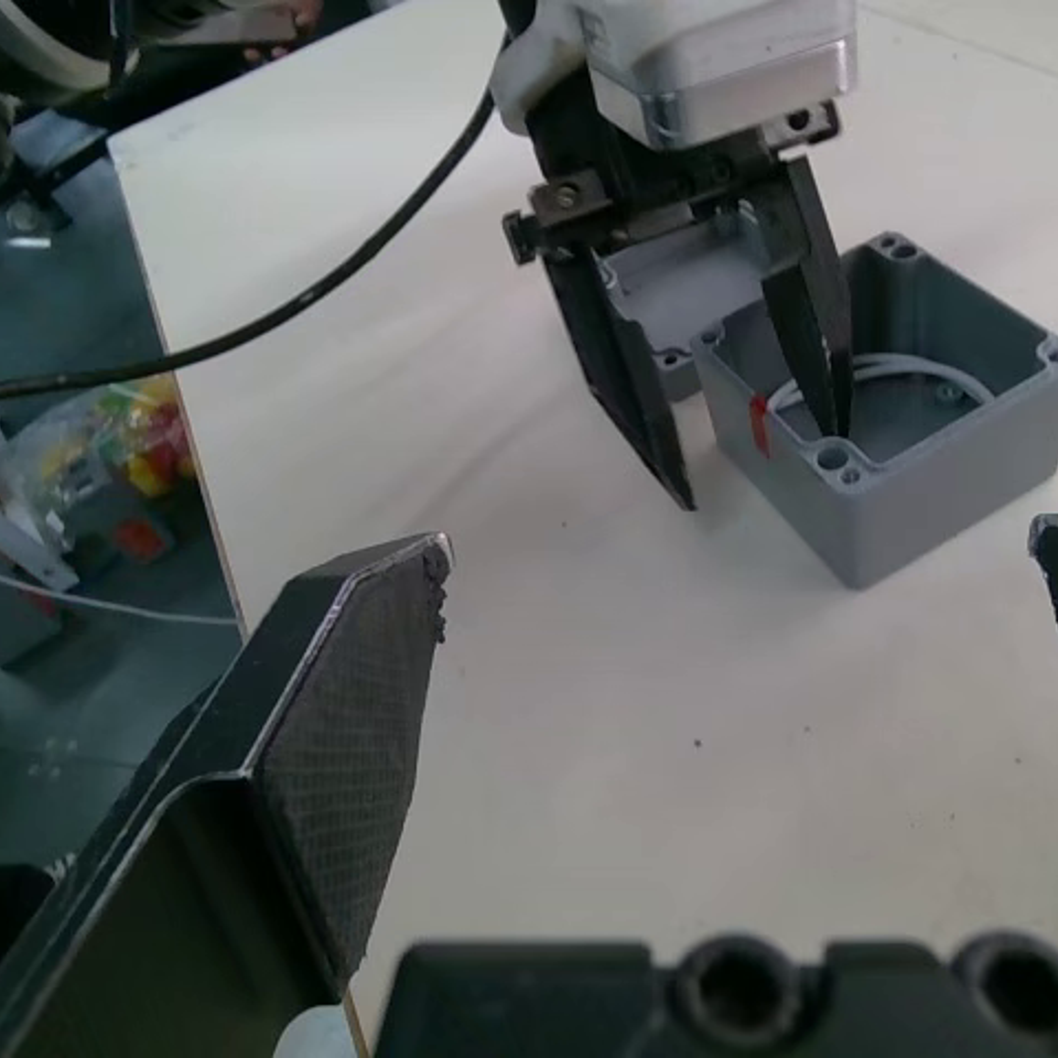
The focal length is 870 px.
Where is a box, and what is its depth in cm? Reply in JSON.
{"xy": [900, 402], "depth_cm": 25.5}
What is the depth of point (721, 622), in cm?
22.8
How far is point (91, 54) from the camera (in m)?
0.25
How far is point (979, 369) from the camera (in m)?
0.24
